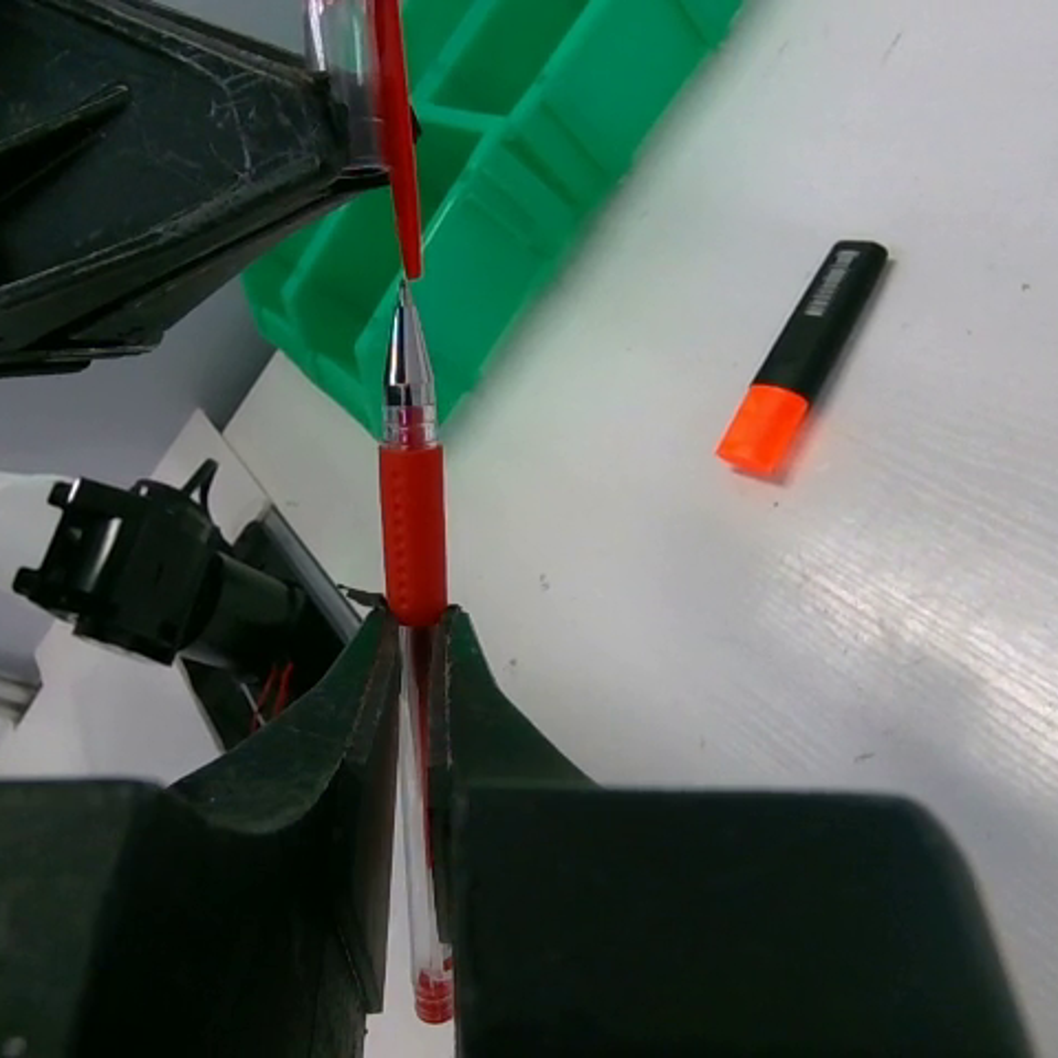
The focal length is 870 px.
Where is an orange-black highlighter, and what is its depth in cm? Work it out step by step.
Location: (759, 439)
Endpoints: (742, 471), (865, 241)
Span in the image = √((865 − 742)² + (471 − 241)²) = 261 px
Real span ≈ 10.6 cm
Distance = focal length × real span / span in the image = 870 × 10.6 / 261 = 35.3 cm
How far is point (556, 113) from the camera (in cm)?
44.8
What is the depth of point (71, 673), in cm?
71.9
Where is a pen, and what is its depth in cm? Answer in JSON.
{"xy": [413, 457], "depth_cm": 13.2}
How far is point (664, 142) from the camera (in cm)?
47.9
